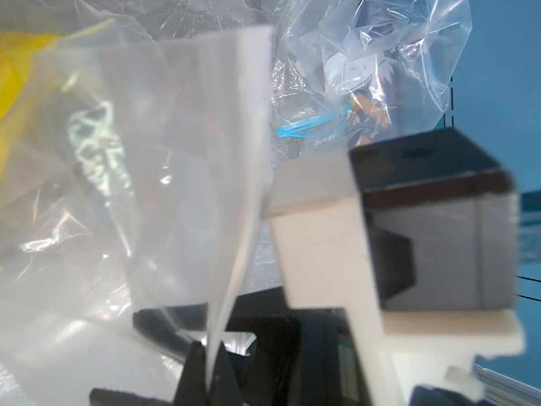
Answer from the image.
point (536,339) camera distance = 0.669 m
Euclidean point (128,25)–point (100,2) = 0.031 m
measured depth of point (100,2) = 0.252 m
